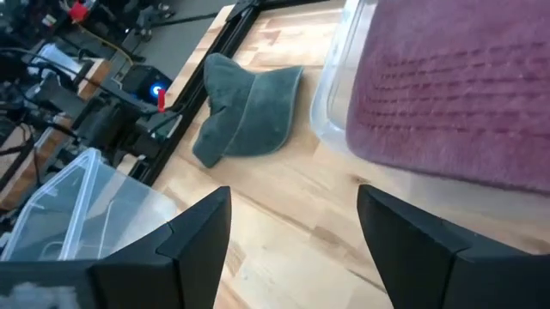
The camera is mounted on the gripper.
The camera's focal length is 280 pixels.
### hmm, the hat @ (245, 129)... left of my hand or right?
left

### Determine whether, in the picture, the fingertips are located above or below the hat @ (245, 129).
below

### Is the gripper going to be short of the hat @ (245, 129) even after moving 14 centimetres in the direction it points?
yep

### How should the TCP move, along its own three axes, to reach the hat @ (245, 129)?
left: 5.1 centimetres, down: 4.9 centimetres, forward: 27.6 centimetres

